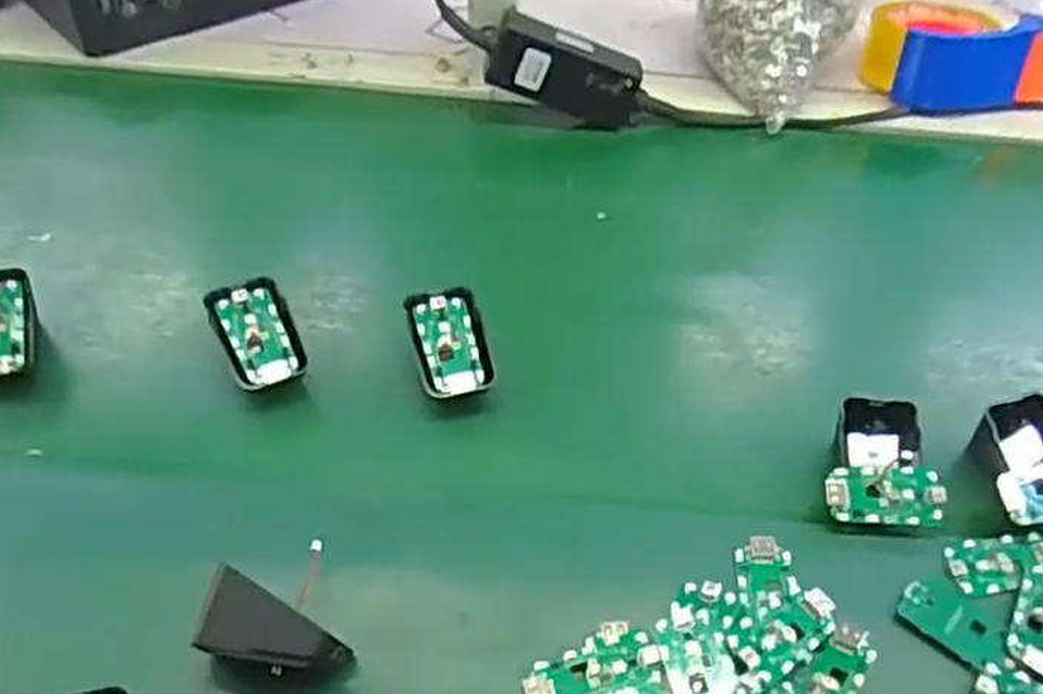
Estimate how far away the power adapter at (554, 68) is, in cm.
71.3
